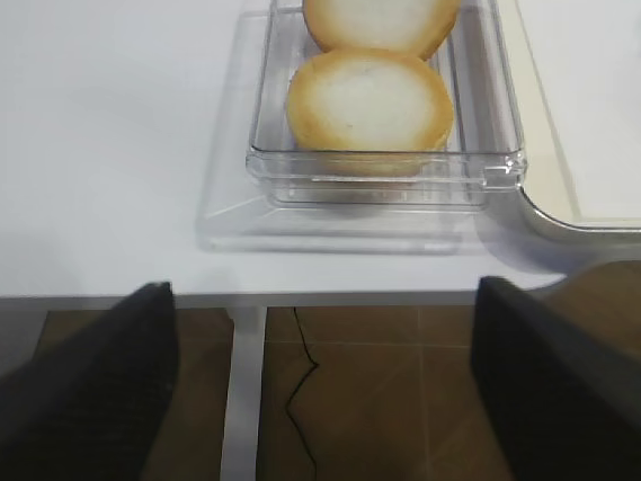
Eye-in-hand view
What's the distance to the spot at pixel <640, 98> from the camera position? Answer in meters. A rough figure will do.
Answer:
0.34 m
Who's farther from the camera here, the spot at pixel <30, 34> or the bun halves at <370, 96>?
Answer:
the spot at pixel <30, 34>
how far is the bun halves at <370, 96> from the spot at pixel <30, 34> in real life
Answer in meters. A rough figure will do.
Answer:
0.27 m
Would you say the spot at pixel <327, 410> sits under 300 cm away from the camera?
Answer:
yes
